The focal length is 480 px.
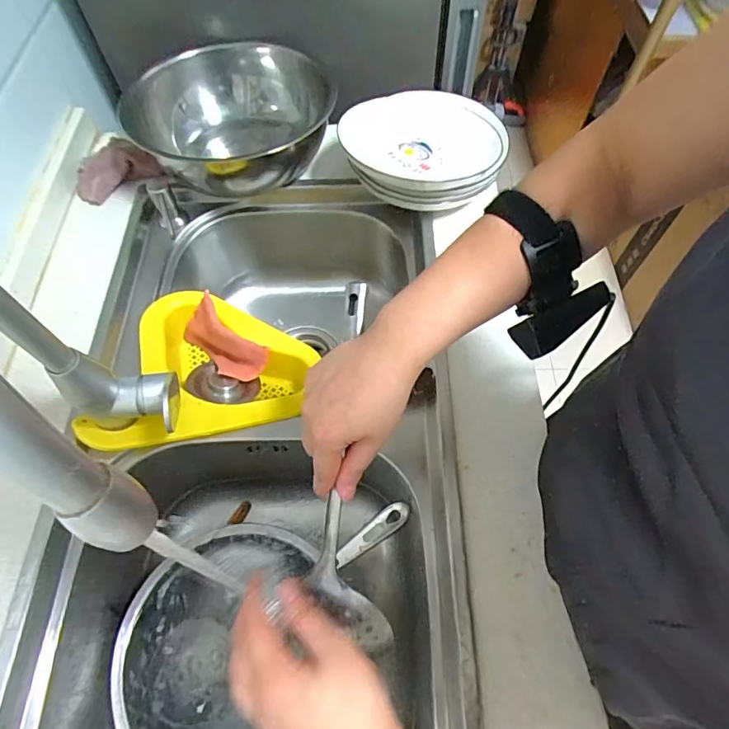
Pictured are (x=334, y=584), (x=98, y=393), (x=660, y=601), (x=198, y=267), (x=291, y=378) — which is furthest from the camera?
(x=198, y=267)

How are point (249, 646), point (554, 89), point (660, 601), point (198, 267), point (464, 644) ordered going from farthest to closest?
point (554, 89), point (198, 267), point (464, 644), point (249, 646), point (660, 601)

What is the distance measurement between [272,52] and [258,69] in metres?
0.030

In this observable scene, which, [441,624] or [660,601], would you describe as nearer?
[660,601]

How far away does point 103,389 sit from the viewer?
1.452 ft

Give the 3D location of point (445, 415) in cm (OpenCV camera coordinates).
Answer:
(8.4, 5.2, 49.0)

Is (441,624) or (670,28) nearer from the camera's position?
(441,624)

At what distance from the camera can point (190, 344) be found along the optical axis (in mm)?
626

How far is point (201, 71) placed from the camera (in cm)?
63.4

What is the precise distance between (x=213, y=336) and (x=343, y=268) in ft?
0.828

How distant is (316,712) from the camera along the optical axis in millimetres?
263

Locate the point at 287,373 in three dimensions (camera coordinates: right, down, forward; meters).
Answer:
(-0.097, 0.012, 0.596)

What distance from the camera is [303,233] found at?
0.687 metres

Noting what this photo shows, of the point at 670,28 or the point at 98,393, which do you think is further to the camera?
the point at 670,28

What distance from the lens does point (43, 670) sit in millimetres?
422

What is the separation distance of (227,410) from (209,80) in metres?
0.456

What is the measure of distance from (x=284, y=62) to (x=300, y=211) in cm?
19.6

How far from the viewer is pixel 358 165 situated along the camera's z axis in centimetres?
54.7

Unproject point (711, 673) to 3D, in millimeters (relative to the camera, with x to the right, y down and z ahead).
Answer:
(138, 123, 189)

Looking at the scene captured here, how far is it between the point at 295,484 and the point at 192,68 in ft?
1.856

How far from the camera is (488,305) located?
32.2 centimetres

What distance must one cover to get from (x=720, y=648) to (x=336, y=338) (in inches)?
24.32

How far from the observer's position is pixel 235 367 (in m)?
0.604
